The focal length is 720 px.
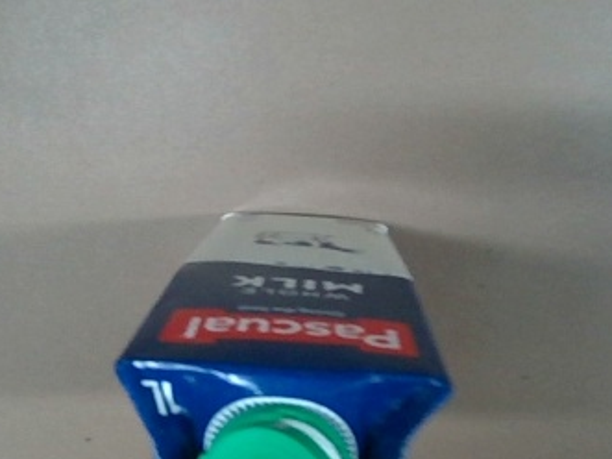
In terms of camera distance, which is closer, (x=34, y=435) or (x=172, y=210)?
(x=172, y=210)

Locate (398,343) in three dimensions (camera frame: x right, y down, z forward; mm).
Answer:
(21, 26, 163)

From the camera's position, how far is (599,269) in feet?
1.097

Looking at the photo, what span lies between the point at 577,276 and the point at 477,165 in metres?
0.071

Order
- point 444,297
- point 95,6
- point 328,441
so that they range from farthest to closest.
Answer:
point 444,297 > point 95,6 > point 328,441

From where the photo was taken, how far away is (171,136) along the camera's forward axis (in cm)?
32.6

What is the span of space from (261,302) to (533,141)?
0.190 metres

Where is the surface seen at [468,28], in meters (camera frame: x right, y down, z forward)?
(0.070, -0.086, 0.316)

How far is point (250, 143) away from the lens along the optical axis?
0.326 meters

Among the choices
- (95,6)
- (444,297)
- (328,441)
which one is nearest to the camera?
(328,441)

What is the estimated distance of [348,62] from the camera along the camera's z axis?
319mm

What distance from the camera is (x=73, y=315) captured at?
13.46 inches

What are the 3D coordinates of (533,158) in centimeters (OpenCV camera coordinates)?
(10.2, -3.1, 32.6)

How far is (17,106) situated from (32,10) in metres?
0.043

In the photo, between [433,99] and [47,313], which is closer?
[433,99]

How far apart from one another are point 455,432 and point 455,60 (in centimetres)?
17.7

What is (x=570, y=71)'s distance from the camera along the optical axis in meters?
0.319

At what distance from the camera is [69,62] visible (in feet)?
1.052

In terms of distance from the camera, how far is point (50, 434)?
1.160 feet

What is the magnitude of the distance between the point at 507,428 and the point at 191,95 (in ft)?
0.719

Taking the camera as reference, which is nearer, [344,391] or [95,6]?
[344,391]

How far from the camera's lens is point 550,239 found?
1.090 feet

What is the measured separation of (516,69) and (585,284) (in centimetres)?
10.4
